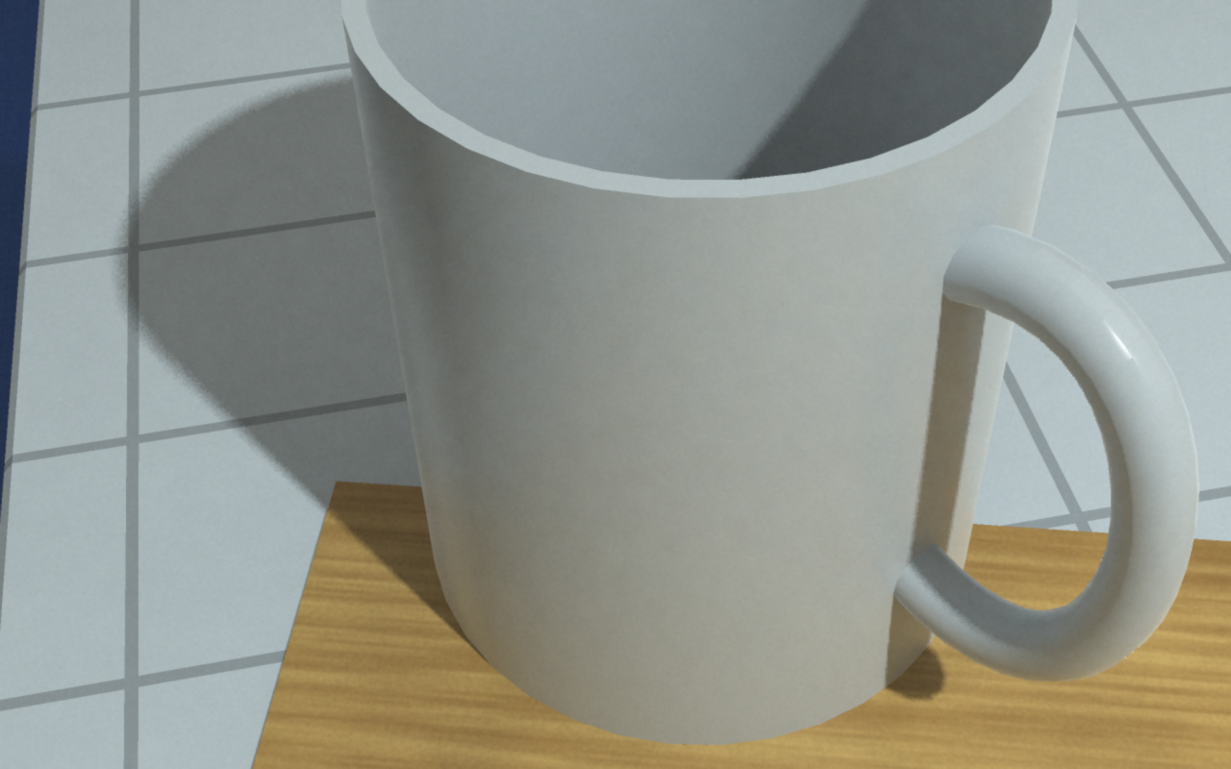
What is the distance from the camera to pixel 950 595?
0.240m

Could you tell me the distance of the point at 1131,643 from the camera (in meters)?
0.213

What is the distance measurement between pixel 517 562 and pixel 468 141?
0.245ft

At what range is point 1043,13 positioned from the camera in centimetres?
21.2

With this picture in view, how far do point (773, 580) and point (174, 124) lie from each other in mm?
204

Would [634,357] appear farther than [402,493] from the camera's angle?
No

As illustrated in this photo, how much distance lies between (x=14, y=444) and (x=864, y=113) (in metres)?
0.164

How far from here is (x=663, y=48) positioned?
271 mm

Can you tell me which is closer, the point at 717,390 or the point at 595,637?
the point at 717,390

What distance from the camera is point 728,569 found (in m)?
0.226

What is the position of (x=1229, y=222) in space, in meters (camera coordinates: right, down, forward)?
(0.124, -0.033, 0.340)

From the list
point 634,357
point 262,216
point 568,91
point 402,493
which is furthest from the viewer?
point 262,216

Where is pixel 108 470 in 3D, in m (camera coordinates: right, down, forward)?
(-0.091, 0.015, 0.301)

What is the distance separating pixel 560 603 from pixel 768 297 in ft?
0.229

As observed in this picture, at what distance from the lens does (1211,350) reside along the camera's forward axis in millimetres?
315

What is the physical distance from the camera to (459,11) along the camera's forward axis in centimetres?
24.5

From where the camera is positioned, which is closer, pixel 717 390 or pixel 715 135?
pixel 717 390

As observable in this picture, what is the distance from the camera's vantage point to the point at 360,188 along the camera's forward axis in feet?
1.162

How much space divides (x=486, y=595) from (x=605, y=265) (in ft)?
0.269

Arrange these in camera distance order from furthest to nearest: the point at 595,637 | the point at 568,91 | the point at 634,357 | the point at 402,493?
1. the point at 402,493
2. the point at 568,91
3. the point at 595,637
4. the point at 634,357

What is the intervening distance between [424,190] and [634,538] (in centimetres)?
5.6

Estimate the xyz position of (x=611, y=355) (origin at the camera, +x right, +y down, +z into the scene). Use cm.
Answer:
(-0.1, -0.3, 19.9)

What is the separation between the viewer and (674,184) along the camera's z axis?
181 mm
